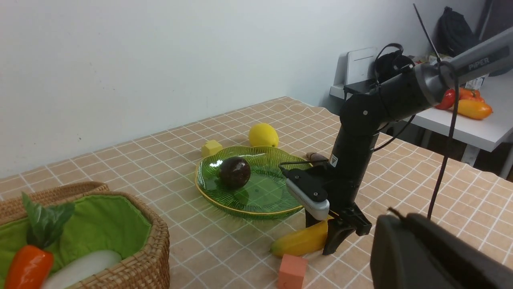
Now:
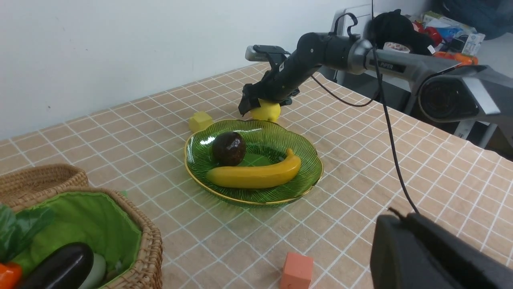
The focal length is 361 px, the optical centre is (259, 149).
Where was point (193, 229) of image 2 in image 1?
[200, 237]
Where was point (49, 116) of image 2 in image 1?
[80, 146]
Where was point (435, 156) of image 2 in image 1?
[433, 177]
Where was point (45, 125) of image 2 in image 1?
[76, 154]
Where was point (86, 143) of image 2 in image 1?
[110, 168]
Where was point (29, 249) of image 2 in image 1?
[59, 243]
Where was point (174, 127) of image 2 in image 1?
[189, 154]
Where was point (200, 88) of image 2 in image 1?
[214, 122]
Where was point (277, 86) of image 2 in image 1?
moved
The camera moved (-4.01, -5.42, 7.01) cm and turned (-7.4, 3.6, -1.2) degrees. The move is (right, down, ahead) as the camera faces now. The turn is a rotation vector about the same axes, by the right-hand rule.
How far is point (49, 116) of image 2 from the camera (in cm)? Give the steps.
Same point in image 1: (80, 146)
Lens distortion: small
Corrected for the turn = (80, 146) rotated by (7.4, -3.6, 1.2) degrees = (49, 94)
Shift in y = 94 − 116 = -22 px
Pixels from centre = 94 − 149 = -55 px
Depth = (focal length × move down − pixels from centre × move ahead) / shift = (361 × (-5.42) − (-55) × 7.01) / (-22) = (-1956.62 − (-385.55)) / (-22) = -1571.07 / (-22) = 71.4 cm
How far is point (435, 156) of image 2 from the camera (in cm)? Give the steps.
Same point in image 1: (433, 177)
Lens distortion: small
Corrected for the turn = (433, 177) rotated by (7.4, -3.6, 1.2) degrees = (405, 133)
Shift in x = 405 − 435 = -30 px
Pixels from centre = 405 − 259 = 146 px
Depth = (focal length × move right − pixels from centre × move ahead) / shift = (361 × (-4.01) − 146 × 7.01) / (-30) = (-1447.61 − 1023.46) / (-30) = -2471.07 / (-30) = 82.4 cm
